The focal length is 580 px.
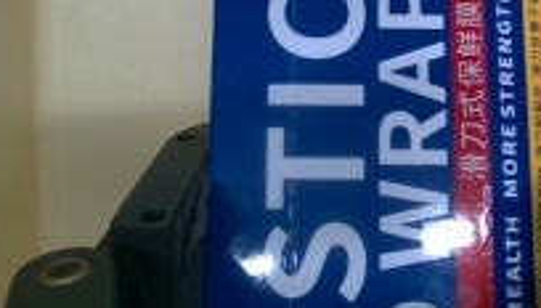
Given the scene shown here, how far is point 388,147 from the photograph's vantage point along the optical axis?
8.4cm

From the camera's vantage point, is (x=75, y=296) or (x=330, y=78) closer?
(x=75, y=296)

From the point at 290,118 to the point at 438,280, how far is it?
3.2cm

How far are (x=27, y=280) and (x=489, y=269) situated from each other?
0.200 feet

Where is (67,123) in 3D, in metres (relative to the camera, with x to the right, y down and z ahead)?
(-0.086, -0.013, 0.254)

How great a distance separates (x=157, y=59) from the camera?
10.07 inches

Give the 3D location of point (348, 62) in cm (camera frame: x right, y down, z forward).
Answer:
(1.2, -1.4, 8.6)

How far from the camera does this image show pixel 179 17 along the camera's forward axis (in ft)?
0.83

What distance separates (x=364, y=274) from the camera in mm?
83

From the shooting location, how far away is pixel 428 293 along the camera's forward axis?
8.2 cm

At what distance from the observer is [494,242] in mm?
82

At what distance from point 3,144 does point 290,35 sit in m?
0.17

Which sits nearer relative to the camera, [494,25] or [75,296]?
[75,296]

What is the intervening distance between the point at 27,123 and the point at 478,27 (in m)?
0.21

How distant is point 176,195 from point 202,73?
7.36 inches

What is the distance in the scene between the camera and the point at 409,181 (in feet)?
0.28

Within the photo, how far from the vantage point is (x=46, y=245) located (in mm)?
260

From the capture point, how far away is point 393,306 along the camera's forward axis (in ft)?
0.27

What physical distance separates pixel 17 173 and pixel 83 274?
0.18 meters

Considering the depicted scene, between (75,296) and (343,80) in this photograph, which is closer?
(75,296)

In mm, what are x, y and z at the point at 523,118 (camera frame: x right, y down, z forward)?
(38, -5, 84)
